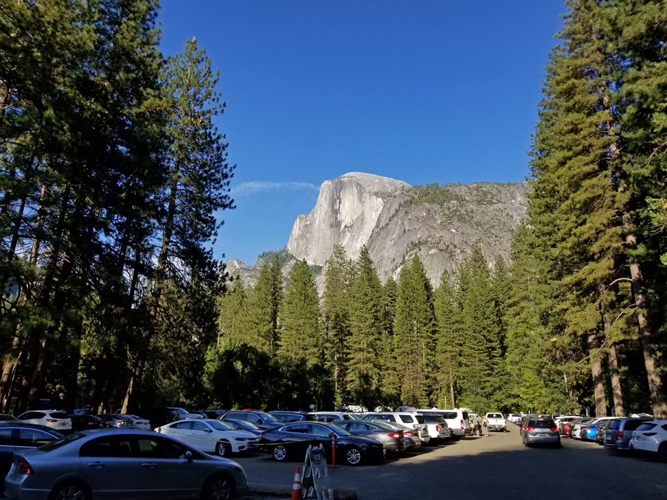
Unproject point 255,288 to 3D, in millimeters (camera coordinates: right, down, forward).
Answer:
(-12197, 6047, 75457)

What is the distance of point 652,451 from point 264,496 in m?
13.7

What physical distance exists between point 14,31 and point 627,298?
32008 millimetres

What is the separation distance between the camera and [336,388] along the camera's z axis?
2679 inches

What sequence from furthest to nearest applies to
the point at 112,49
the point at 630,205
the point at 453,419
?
the point at 453,419
the point at 630,205
the point at 112,49

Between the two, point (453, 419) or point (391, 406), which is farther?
point (391, 406)

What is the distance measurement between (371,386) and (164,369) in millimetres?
39602

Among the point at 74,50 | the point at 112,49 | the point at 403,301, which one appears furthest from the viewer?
the point at 403,301

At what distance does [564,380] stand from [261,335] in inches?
1519

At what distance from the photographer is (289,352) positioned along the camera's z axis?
211 feet

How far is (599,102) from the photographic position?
28.0m

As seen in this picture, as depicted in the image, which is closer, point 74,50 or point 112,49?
point 74,50

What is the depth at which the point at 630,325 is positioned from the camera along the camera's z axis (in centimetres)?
2527

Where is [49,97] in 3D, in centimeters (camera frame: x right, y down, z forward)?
(-880, -473, 1491)

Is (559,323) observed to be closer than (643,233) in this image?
No

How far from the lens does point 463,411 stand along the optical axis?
1259 inches

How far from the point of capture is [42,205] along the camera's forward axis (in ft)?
51.1

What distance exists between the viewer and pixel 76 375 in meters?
25.5

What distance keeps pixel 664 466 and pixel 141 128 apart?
70.6ft

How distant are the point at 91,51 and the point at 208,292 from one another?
16.3 meters

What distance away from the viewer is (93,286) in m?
17.4

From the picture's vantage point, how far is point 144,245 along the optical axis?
19.9 m

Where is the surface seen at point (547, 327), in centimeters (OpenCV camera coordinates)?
(1530, 554, 3509)
